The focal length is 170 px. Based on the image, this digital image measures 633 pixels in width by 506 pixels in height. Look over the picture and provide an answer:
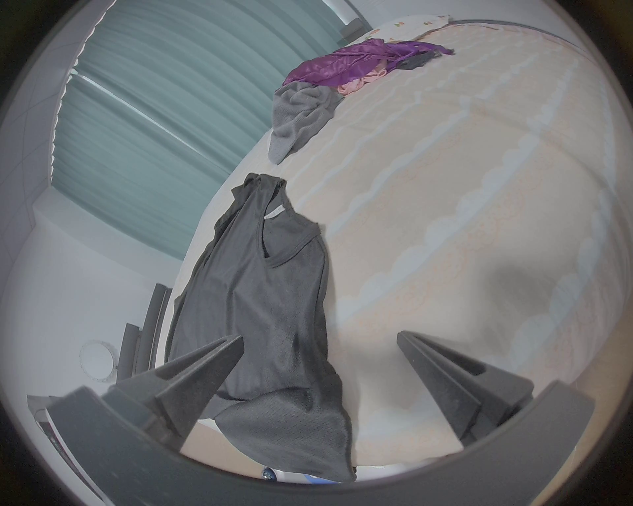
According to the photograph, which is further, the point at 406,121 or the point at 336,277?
the point at 406,121

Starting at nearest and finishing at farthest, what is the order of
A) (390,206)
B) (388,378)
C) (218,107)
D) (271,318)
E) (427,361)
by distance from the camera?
1. (427,361)
2. (388,378)
3. (390,206)
4. (271,318)
5. (218,107)

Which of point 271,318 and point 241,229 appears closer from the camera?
point 271,318

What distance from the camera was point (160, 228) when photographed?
5.590 ft

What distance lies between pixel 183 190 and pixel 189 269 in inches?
57.10

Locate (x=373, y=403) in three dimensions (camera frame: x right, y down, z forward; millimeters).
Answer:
(33, 87, 75)

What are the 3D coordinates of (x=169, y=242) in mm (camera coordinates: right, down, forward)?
(-2021, -133, 1911)

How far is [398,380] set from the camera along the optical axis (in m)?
0.074

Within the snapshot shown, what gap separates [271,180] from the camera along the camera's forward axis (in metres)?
0.303

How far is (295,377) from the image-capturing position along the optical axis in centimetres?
10.6

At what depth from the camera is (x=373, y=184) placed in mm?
149

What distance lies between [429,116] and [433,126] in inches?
0.95

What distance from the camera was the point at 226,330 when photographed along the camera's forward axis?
0.196 m

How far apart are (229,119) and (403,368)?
1.778 m

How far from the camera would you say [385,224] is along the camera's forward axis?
123 mm

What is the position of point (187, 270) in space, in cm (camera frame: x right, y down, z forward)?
(-55.9, 7.7, 63.2)

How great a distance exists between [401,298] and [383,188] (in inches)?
3.74

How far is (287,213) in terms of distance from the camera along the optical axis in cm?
22.4

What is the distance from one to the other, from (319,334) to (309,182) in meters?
0.194

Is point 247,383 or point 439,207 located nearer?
point 439,207

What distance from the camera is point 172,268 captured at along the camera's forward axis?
2006 mm

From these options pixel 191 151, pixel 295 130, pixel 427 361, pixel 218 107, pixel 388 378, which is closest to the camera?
pixel 427 361

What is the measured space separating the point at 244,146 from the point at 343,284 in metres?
1.724
